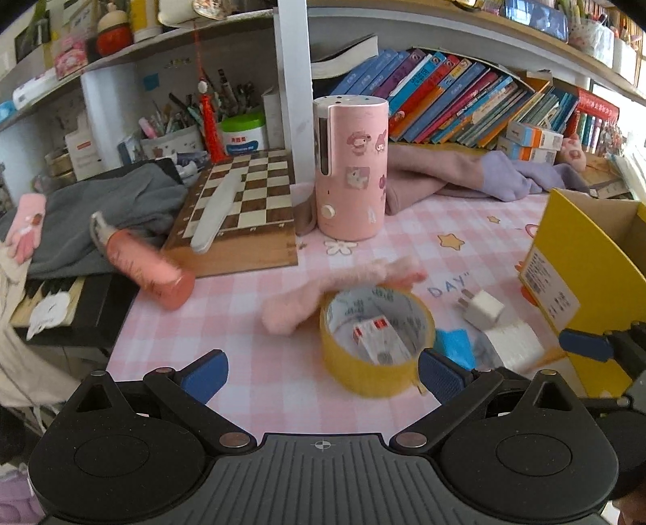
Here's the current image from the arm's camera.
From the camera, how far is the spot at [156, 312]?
28.2 cm
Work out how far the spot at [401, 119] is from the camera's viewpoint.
49.4 cm
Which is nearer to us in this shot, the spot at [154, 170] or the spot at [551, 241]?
The spot at [551, 241]
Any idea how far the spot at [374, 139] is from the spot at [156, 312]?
28.9 cm
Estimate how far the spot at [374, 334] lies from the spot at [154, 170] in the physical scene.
39.5 cm
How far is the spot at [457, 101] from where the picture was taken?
46.7 cm
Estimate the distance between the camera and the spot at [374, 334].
23.9 cm
